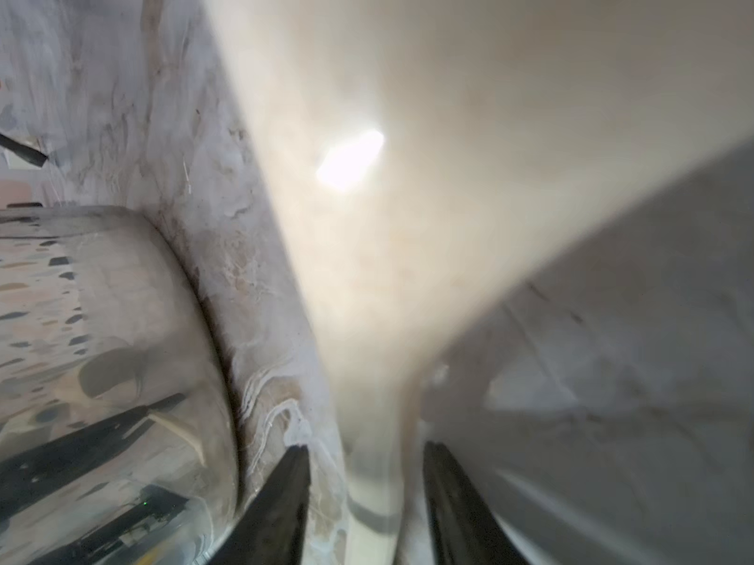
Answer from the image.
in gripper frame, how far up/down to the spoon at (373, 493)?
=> Down: 3.2 cm.
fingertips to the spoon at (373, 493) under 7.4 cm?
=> Yes.
